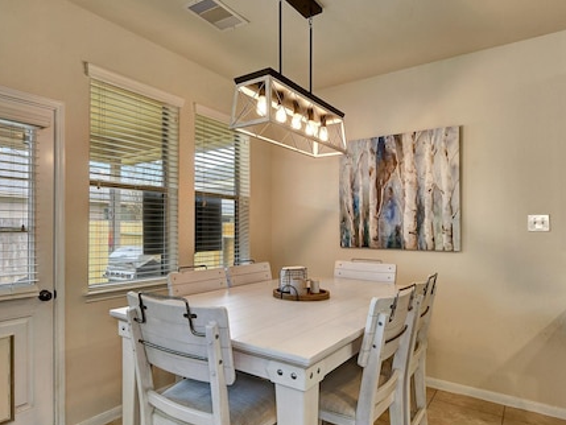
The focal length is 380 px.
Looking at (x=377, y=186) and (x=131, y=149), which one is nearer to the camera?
(x=131, y=149)

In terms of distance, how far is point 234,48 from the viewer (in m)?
3.00

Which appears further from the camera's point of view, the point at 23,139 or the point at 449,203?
the point at 449,203

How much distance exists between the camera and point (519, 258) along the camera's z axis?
3020 millimetres

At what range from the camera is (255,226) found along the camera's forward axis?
12.9 feet

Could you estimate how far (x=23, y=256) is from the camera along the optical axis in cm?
200

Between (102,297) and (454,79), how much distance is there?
3.23 m

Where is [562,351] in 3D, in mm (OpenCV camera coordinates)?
(1936, 980, 2870)

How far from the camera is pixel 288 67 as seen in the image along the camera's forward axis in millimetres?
3372

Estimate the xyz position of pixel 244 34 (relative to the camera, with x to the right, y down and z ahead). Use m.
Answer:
(-0.30, -1.32, 2.79)

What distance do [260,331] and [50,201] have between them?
155cm

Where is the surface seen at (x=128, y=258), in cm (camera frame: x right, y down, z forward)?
(-114, 33, 263)

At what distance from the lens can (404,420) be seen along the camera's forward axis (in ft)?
6.10

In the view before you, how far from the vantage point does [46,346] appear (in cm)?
210

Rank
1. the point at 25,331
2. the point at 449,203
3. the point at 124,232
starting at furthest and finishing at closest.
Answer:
the point at 449,203 > the point at 124,232 > the point at 25,331

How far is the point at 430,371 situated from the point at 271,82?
9.00 ft

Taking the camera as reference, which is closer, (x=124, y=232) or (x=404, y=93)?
(x=124, y=232)

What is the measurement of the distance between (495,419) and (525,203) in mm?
1547

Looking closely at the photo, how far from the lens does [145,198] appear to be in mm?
2767

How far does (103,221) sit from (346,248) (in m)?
2.24

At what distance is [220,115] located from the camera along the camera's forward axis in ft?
11.4

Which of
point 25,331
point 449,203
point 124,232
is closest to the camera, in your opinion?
point 25,331

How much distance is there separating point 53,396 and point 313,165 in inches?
117
